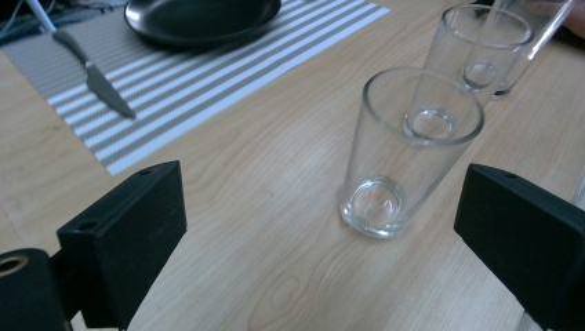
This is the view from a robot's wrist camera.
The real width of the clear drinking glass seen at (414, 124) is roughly 57 millimeters.
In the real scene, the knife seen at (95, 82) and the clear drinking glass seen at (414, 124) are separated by 345 millimeters, point to point.
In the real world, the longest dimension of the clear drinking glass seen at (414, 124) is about 118 millimeters.
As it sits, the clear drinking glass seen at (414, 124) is 112 millimeters tall.
